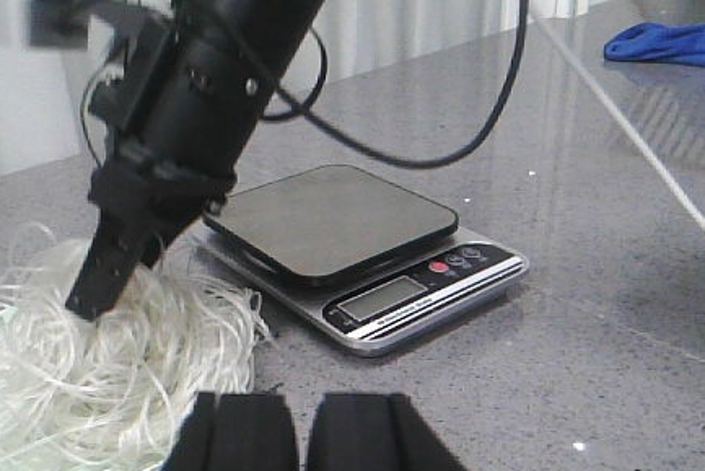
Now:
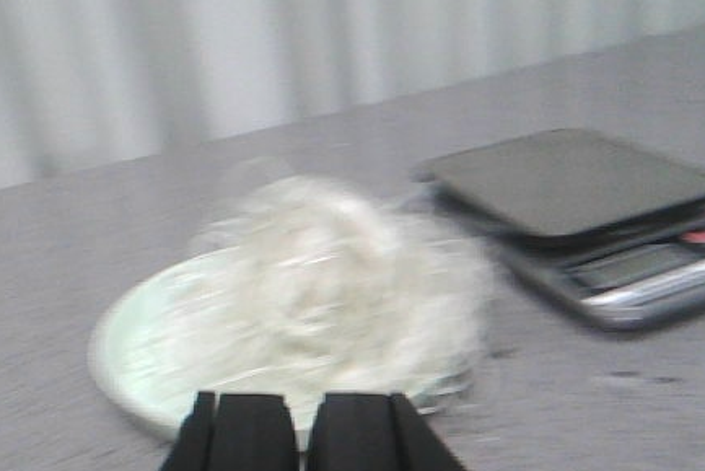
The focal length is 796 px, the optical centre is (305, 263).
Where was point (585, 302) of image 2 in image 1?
[343, 335]
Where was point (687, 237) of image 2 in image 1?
[428, 268]
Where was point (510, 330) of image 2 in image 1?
[280, 365]
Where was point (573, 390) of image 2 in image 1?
hidden
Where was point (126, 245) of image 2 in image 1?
out of view
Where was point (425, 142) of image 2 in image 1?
hidden
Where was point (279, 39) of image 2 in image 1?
[60, 74]
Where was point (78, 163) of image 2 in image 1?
out of view
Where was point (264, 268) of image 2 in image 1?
[42, 340]
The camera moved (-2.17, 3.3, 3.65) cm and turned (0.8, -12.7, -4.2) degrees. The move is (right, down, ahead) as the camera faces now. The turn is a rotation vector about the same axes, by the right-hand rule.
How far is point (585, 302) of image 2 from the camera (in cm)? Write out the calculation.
Same point in image 1: (343, 335)
Lens distortion: small
With the camera's turn undone = (343, 335) rotated by (-0.8, 12.7, 4.2) degrees = (519, 358)
Shift in x = 519 - 585 = -66 px
Pixels from centre = 519 - 305 = 214 px
Depth = (focal length * move right - pixels from centre * move ahead) / shift = (796 * (-2.17) - 214 * 3.65) / (-66) = (-1727.32 - 781.1) / (-66) = -2508.42 / (-66) = 38.0 cm
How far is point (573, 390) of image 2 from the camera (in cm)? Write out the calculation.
Same point in image 1: hidden, so can't triangulate
Depth by eye ~ 35.4 cm
